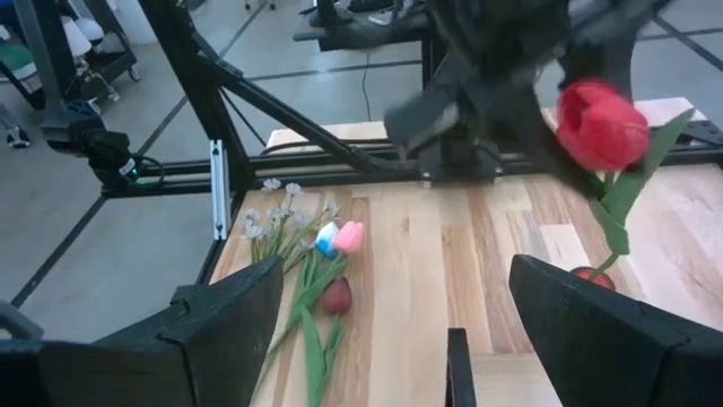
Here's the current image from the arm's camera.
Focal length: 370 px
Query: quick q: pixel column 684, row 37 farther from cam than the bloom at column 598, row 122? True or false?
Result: true
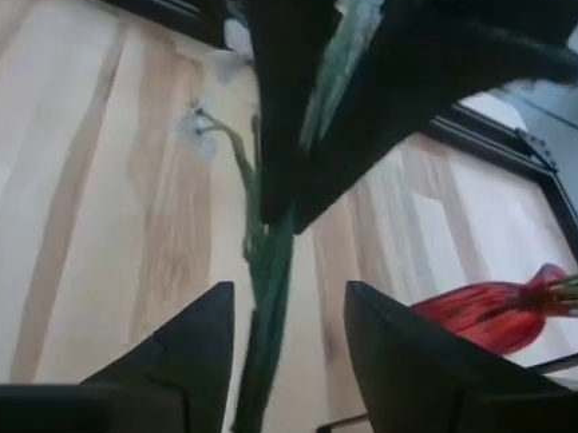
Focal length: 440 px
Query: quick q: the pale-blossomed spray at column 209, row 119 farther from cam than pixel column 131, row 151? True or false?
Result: true
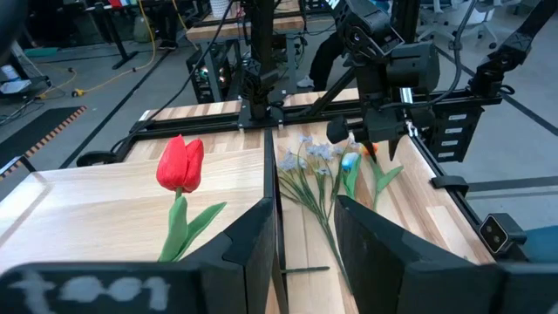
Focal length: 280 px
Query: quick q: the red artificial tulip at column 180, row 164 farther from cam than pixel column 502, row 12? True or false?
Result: false
